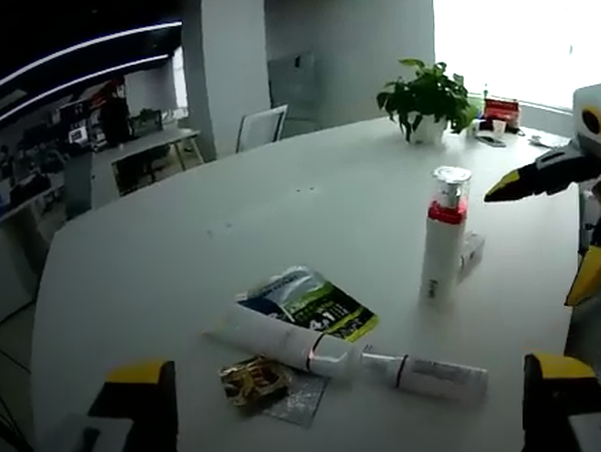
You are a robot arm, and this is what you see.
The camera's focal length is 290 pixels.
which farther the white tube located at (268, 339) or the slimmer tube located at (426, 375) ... the white tube
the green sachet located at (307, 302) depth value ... 35.7 cm
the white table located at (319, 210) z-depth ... 59.6 cm
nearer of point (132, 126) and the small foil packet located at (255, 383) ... the small foil packet located at (255, 383)
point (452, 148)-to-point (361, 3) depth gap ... 132.4 cm
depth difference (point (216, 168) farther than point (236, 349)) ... 70.3 cm
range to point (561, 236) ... 37.8 cm
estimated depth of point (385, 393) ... 23.3 cm
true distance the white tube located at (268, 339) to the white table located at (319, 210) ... 35.2 cm
